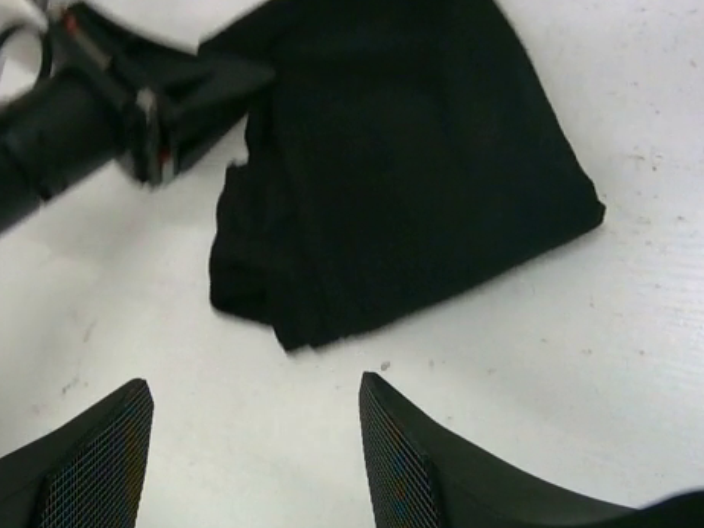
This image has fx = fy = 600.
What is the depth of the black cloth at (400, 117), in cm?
34.2
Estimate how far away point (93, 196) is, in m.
0.49
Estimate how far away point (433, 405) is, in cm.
28.8
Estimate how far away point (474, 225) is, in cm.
29.1
